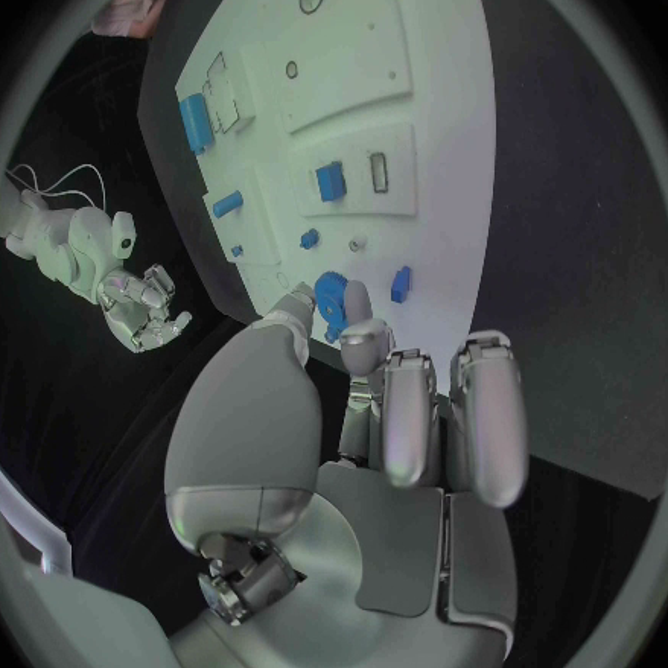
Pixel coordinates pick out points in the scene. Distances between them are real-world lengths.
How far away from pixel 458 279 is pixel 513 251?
46 mm

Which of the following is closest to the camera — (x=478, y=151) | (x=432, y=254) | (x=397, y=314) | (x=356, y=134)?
(x=478, y=151)

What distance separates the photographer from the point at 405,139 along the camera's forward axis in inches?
4.18

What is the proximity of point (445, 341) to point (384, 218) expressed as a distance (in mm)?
106

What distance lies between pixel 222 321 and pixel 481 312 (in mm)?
1132

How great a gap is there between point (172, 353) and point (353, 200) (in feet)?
3.672

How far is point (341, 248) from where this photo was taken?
7.72 inches

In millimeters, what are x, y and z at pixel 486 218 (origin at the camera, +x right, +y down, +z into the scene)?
(99, -61, 106)

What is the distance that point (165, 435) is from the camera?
0.598 meters

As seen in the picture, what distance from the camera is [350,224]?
0.572 feet

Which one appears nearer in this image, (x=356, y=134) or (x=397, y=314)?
(x=356, y=134)

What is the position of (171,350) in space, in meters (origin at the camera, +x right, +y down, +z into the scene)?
(-0.826, 0.059, 0.861)

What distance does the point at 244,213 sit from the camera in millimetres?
230

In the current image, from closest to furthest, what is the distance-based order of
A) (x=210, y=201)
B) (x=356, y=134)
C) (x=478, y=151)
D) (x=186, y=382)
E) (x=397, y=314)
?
1. (x=478, y=151)
2. (x=356, y=134)
3. (x=397, y=314)
4. (x=210, y=201)
5. (x=186, y=382)

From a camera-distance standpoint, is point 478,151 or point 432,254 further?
point 432,254

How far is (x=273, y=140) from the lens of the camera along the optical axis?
0.538 feet

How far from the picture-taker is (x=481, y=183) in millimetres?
97

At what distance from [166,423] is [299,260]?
2.679 ft

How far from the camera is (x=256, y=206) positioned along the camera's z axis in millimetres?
214

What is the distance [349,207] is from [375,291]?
7.1 cm

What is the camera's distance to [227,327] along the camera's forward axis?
3.189ft

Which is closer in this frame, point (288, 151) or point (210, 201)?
point (288, 151)

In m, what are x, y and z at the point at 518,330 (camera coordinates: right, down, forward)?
(0.148, -0.004, 0.128)
